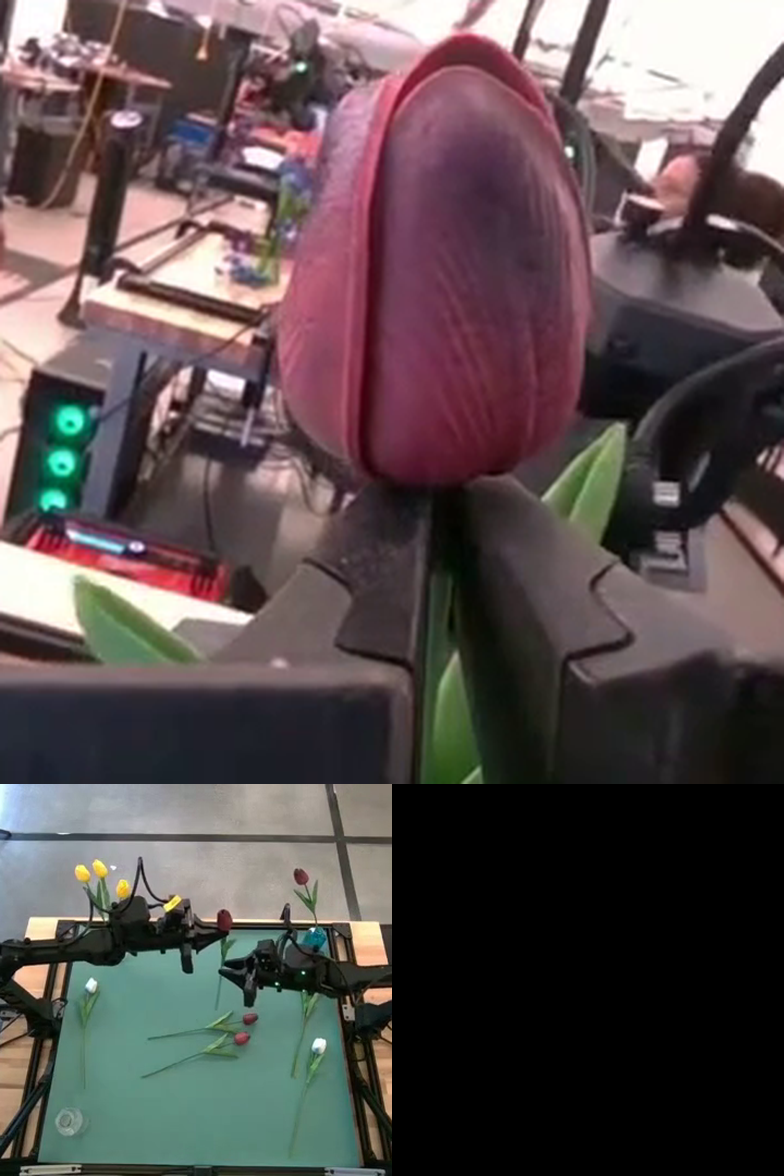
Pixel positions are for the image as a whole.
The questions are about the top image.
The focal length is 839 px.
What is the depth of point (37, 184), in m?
5.402
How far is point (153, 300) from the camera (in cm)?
166.2
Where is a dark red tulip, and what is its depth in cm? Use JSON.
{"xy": [437, 258], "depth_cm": 9.1}
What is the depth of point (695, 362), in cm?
23.2
